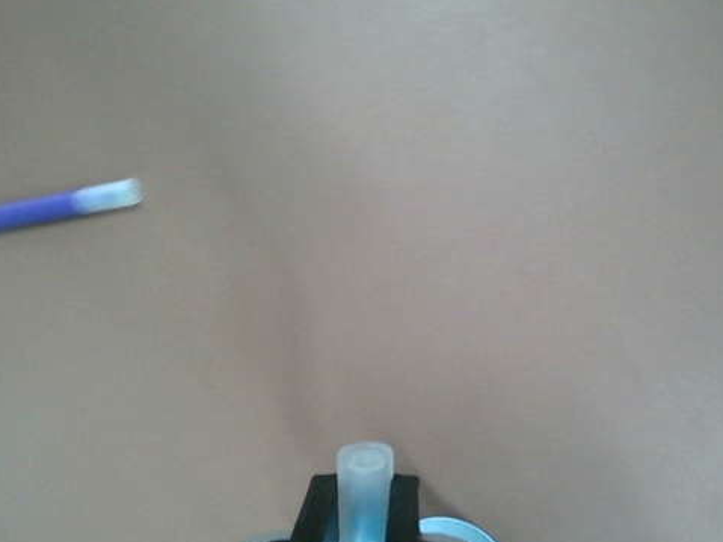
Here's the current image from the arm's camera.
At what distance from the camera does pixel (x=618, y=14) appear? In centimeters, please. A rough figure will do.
Roughly 31 cm.
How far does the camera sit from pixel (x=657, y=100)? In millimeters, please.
305 mm, roughly.
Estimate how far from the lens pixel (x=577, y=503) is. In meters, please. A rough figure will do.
0.32 m or so.
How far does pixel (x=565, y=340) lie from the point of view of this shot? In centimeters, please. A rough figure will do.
About 32 cm from the camera.
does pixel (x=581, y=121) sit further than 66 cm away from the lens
no
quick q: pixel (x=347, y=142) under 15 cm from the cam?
no
